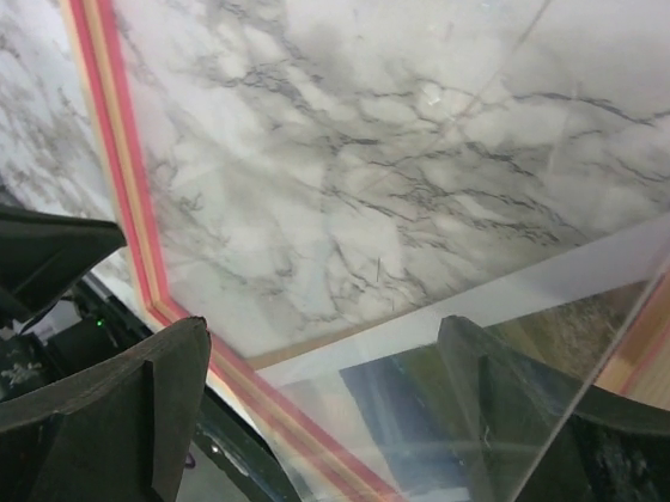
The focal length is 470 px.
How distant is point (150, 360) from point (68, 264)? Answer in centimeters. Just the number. 26.6
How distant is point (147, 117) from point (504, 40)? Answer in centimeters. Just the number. 22.6
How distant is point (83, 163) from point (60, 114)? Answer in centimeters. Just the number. 4.1
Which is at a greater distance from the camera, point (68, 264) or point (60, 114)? point (60, 114)
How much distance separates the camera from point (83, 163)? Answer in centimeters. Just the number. 39.3
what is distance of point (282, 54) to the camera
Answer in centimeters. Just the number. 19.5
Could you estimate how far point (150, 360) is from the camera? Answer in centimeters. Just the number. 10.4
